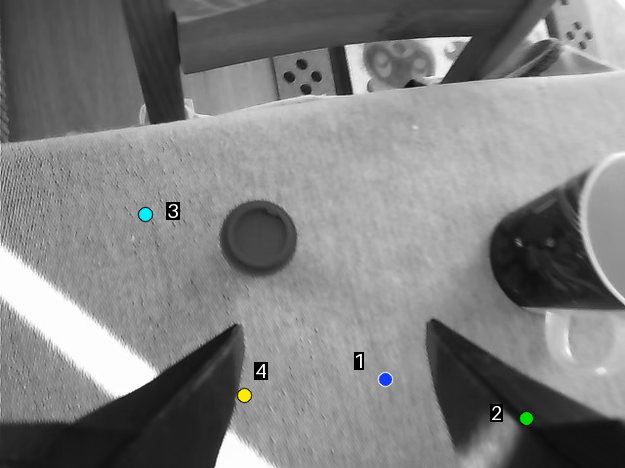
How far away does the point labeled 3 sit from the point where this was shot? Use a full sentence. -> Judging by eye, the point labeled 3 is 22.6 cm from the camera.
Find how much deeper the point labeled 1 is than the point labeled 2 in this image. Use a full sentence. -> How much farther the point labeled 1 is than the point labeled 2 from the camera: 16.1 cm.
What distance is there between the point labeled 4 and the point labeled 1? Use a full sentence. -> In the real scene, the point labeled 4 and the point labeled 1 are separated by 7.5 cm, point to point.
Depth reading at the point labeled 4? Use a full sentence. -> From the viewpoint of this photo, the point labeled 4 is 22.0 cm away.
